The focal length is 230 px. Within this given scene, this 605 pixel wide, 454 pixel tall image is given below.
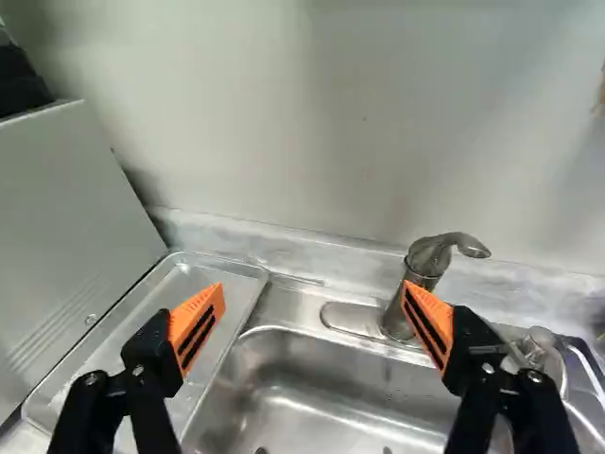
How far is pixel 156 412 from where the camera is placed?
0.087 metres

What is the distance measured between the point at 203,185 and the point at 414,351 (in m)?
0.467

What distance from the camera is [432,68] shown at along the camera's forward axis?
0.242 m

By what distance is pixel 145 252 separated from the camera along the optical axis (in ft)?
1.418

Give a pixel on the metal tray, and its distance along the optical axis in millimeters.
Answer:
[140,316], 407 millimeters

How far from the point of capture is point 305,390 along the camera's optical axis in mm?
461

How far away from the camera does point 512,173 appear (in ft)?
0.944

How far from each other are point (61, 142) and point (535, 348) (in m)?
0.708

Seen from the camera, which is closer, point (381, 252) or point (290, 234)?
point (381, 252)

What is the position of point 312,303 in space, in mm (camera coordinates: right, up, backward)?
(2, -127, -426)

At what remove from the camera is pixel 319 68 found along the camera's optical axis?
0.268 m

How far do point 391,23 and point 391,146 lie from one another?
0.127 m

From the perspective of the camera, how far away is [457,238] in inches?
8.26

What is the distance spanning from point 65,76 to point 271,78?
1.169 feet

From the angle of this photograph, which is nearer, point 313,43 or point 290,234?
point 313,43

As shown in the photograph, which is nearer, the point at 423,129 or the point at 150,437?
the point at 150,437

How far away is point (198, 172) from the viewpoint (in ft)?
1.350

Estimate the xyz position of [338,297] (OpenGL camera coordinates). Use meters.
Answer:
(0.053, -0.118, -0.433)
